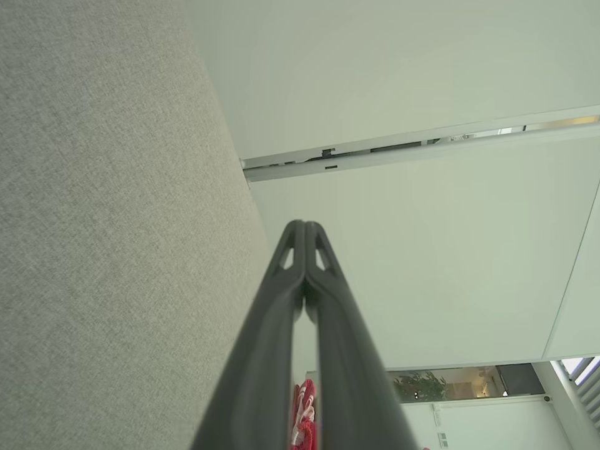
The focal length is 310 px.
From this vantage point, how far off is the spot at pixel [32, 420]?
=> 0.144 m
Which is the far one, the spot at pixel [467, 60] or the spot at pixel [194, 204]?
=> the spot at pixel [467, 60]
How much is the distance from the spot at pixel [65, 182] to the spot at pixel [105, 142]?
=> 0.043 m
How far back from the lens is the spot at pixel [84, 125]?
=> 0.180 m
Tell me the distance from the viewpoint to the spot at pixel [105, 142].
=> 0.196 m
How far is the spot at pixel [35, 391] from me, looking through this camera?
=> 0.146 m
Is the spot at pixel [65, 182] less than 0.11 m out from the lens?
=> no
